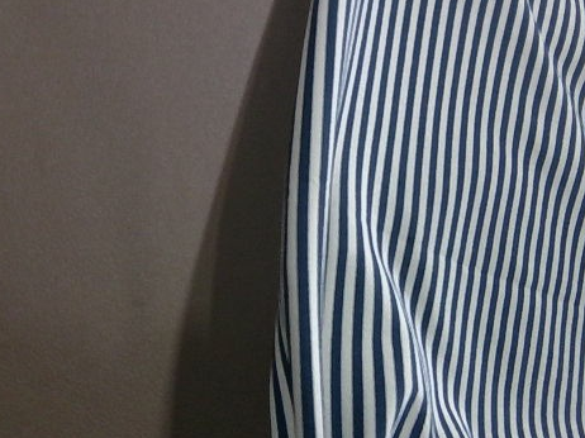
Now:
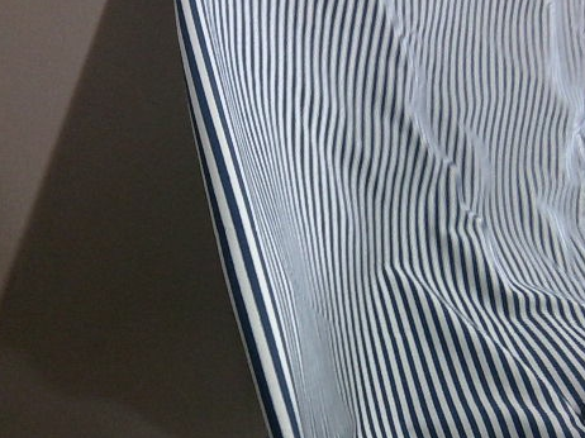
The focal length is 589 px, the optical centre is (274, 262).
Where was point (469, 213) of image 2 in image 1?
out of view
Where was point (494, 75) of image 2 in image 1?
out of view
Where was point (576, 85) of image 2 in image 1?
out of view
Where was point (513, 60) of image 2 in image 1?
out of view
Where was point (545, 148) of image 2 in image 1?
out of view
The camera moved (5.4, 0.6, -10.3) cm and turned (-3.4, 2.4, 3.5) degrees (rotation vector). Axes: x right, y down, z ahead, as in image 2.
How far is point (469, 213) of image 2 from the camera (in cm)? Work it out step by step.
Same point in image 1: out of view, so can't triangulate
Estimated depth ≈ 34.4 cm
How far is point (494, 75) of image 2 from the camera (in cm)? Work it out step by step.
Same point in image 1: out of view, so can't triangulate
Estimated depth ≈ 38.4 cm
